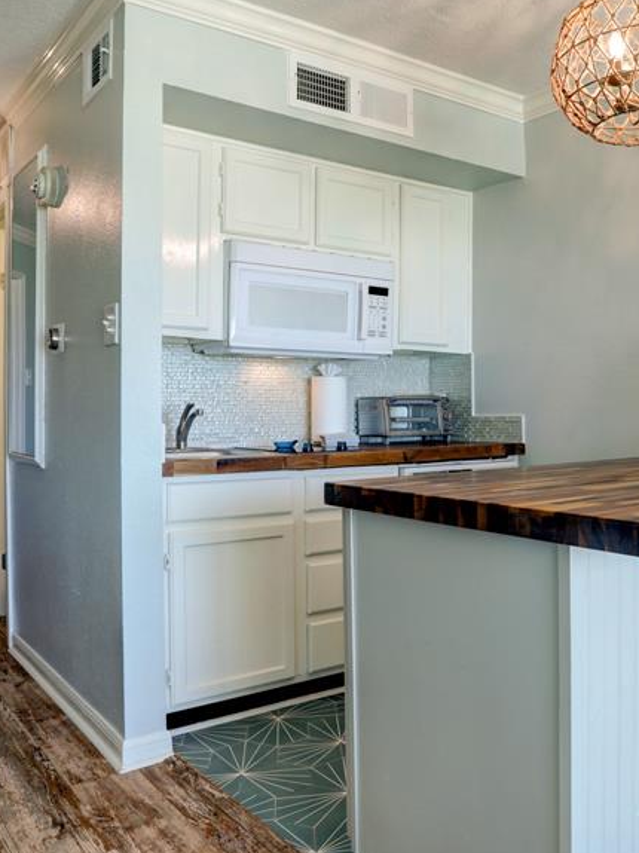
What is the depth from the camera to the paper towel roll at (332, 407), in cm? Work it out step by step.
Edge pixels: (330, 375), (330, 439)
Real size across the view: about 27.4 cm
Apparent size = 439 - 375 = 64 px
Focal length: about 840 px
Depth = focal length * real size / apparent size = 840 * 27.4 / 64 = 359.6 cm
